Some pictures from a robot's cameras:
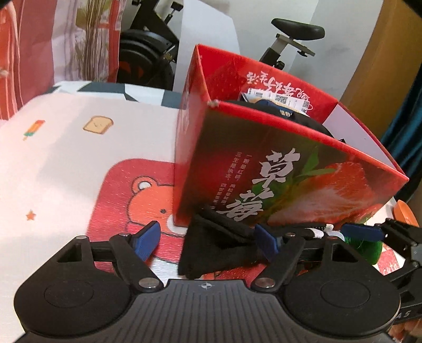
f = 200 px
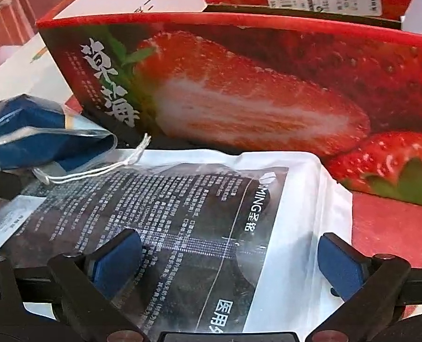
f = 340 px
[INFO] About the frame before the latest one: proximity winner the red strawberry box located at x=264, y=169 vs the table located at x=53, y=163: The red strawberry box.
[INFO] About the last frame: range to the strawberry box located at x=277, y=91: 18.7 cm.
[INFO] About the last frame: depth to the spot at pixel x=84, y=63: 24.5 cm.
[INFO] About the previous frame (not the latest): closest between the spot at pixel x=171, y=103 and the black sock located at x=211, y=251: The black sock located at x=211, y=251.
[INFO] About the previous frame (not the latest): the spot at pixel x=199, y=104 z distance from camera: 11.9 cm.
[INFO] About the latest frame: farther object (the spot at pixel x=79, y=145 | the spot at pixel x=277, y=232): The spot at pixel x=79, y=145.
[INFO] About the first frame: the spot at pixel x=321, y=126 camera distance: 29.3 cm.
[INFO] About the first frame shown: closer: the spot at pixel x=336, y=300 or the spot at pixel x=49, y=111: The spot at pixel x=336, y=300.
